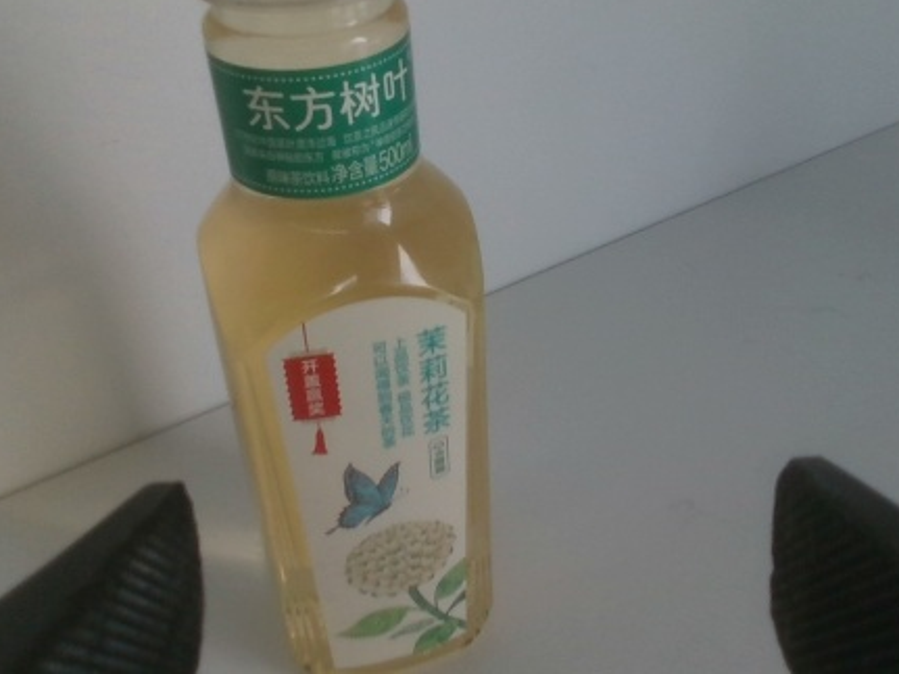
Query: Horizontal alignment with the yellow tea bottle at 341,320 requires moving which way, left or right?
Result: For the yellow tea bottle at 341,320, it's left.
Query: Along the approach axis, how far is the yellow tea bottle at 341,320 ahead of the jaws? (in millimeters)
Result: Approx. 85 mm.
